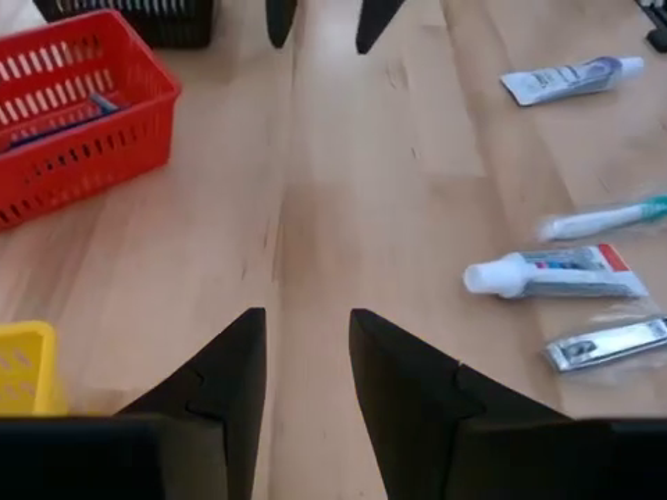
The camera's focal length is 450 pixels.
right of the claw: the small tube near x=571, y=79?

yes

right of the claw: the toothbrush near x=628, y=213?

yes

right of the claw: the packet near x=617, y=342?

yes

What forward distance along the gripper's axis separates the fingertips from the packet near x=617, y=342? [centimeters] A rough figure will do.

~10 cm

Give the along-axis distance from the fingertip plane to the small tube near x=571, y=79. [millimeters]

~269 mm

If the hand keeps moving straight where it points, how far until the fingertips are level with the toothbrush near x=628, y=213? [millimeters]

~165 mm

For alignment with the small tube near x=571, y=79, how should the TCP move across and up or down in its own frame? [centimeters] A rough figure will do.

22 cm right; 6 cm up

